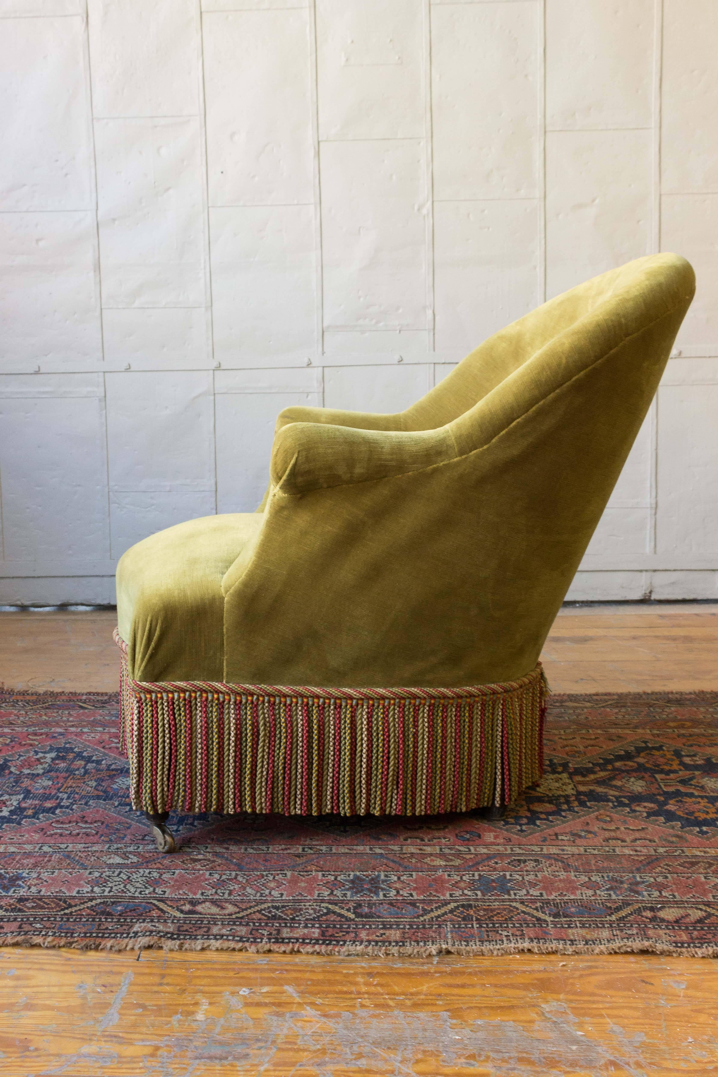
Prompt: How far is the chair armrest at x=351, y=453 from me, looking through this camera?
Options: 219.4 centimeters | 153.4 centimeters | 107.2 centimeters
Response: 153.4 centimeters

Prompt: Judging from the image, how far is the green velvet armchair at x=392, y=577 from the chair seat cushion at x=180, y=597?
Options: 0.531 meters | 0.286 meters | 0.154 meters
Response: 0.286 meters

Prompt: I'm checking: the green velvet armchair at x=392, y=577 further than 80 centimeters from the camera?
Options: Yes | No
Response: Yes

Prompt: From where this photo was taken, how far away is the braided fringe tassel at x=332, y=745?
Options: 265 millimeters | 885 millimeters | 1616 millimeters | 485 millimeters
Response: 1616 millimeters

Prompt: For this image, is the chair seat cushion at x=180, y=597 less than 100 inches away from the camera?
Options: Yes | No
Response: Yes

